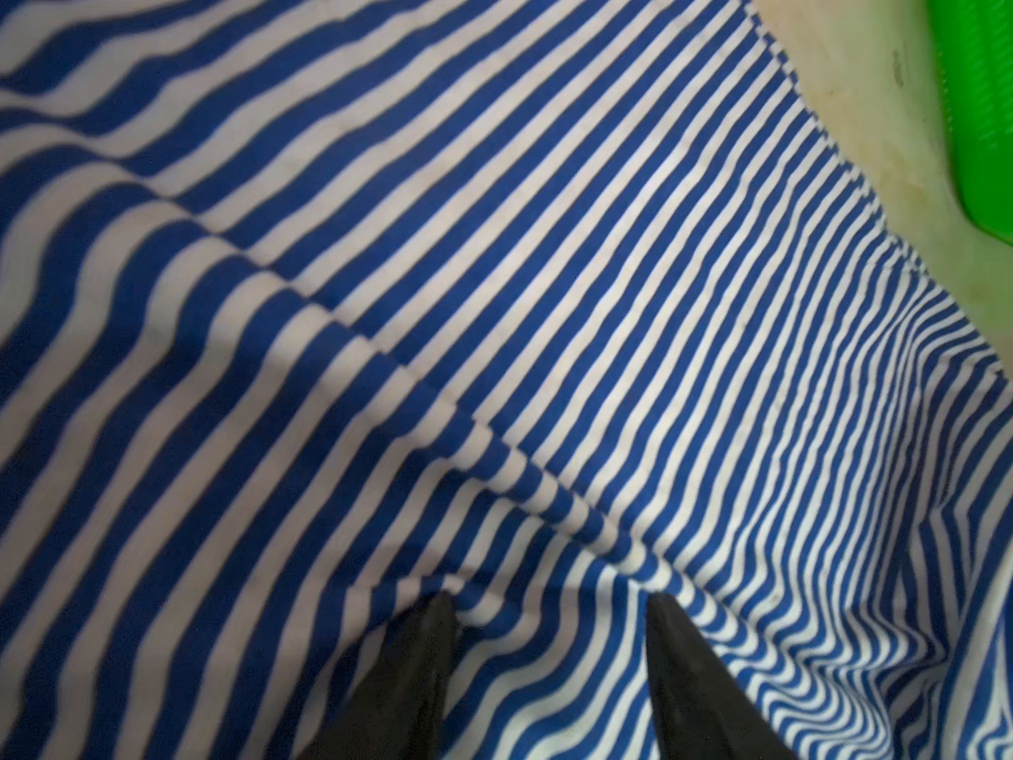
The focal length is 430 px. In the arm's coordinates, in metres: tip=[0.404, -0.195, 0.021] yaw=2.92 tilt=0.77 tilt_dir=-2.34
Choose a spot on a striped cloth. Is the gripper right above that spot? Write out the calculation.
Striped cloth: pixel (409, 299)
Spot straight below the gripper: (519, 606)
Offset right in the image ≈ -0.029 m
Offset up in the image ≈ 0.067 m
Image right, in the arm's axes = (cos(yaw), sin(yaw)) = (cos(2.92), sin(2.92)) = (-0.976, 0.220)
Image up, in the arm's axes = (-sin(yaw), cos(yaw)) = (-0.220, -0.976)
Move = offset right * image right + offset up * image up = -0.029 * (-0.976, 0.220) + 0.067 * (-0.220, -0.976) = (0.014, -0.072) m
Target = tip + move = (0.404, -0.195) + (0.014, -0.072) = (0.418, -0.267) m
Distance to move = sqrt(0.014^2 + (-0.072)^2) = 0.073 m
Lined up (within 0.02 m)? 0.073 >= 0.02, so no
